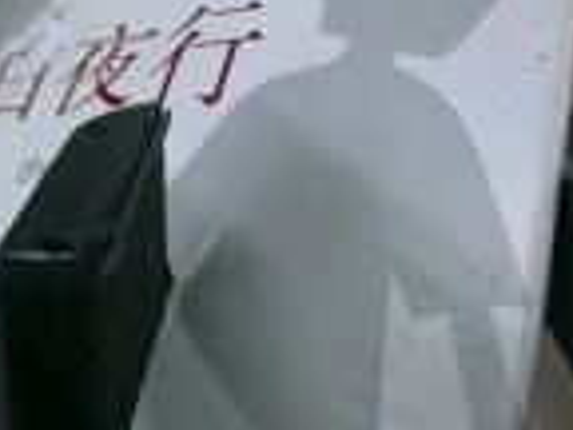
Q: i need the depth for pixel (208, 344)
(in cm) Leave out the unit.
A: 9.1
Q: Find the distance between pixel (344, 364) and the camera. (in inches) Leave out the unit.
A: 3.3
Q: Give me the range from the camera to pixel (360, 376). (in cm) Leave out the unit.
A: 8.1
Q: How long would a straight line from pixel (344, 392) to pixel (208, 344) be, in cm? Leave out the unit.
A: 1.7
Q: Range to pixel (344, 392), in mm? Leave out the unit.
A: 82
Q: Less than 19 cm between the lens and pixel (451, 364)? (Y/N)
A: Y
